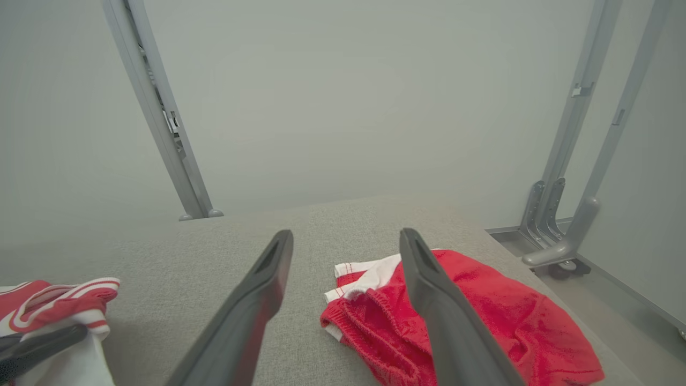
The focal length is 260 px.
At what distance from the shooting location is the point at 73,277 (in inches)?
12.19

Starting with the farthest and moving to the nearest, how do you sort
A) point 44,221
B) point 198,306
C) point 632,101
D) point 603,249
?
1. point 44,221
2. point 603,249
3. point 632,101
4. point 198,306

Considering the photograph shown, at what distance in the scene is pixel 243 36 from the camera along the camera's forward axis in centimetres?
54.4

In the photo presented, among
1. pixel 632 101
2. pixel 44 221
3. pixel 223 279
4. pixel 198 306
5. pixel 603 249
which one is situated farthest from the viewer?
pixel 44 221

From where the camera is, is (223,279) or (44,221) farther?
(44,221)

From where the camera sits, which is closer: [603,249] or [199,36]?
[199,36]

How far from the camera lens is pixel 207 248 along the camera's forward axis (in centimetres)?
34.8

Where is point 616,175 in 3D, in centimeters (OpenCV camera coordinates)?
(61.3, -8.8, 56.1)

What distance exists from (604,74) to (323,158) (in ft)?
2.328

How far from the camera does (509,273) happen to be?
0.290 metres

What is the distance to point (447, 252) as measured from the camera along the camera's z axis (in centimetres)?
25.3

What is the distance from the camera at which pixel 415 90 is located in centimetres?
63.7

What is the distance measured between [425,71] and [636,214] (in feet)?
1.825

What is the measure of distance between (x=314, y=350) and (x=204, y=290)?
0.457 feet

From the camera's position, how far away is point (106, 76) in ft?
1.774

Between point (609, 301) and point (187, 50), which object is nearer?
point (187, 50)

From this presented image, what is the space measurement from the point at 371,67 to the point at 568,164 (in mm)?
622

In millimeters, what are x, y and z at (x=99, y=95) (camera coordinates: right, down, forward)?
(-525, -261, 555)

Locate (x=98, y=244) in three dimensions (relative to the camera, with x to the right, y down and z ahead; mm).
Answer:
(-360, 43, 385)

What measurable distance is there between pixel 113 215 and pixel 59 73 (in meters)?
0.346

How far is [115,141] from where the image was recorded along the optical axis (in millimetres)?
606

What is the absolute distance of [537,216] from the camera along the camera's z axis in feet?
2.662

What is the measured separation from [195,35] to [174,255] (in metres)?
0.474
